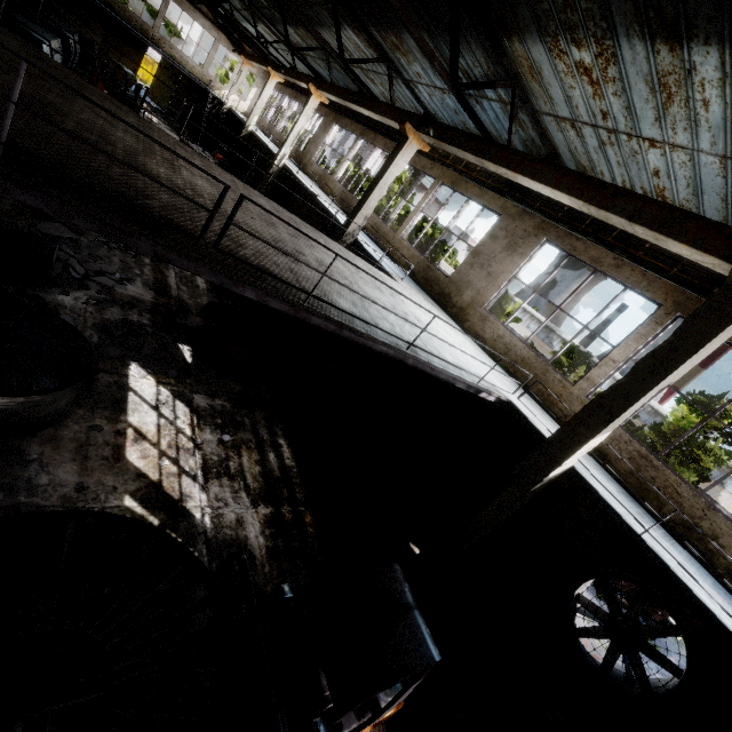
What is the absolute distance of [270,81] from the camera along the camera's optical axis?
24.4 metres

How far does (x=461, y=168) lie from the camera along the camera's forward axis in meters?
13.8

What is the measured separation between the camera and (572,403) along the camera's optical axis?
29.9ft

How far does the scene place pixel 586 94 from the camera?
7.50 meters

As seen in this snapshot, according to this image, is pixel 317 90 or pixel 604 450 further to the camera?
pixel 317 90

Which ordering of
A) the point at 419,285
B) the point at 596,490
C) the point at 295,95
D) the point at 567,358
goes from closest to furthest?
the point at 596,490 → the point at 419,285 → the point at 567,358 → the point at 295,95

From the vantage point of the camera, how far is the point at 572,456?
614 centimetres

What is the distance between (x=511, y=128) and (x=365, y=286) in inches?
250

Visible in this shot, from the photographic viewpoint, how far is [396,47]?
40.1 feet

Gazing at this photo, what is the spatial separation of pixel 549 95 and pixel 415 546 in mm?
10950

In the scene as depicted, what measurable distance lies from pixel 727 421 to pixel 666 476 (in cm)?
1765

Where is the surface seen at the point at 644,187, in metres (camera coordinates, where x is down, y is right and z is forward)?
(-4.29, 6.68, 8.78)

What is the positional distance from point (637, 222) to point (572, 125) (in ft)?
13.4

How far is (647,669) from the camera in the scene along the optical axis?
471 inches

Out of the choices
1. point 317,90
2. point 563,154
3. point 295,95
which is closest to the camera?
point 563,154

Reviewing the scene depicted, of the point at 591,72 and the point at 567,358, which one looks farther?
the point at 567,358

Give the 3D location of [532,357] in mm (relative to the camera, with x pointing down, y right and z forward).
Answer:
(-238, 4611, 10141)

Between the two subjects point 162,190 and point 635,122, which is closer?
point 162,190

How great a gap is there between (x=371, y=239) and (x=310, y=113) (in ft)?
26.1

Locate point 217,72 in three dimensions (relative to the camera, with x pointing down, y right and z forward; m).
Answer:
(-43.06, -21.74, 53.72)

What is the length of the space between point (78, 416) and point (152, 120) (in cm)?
3097

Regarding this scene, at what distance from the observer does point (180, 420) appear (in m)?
7.16

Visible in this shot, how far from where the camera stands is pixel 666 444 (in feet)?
66.2
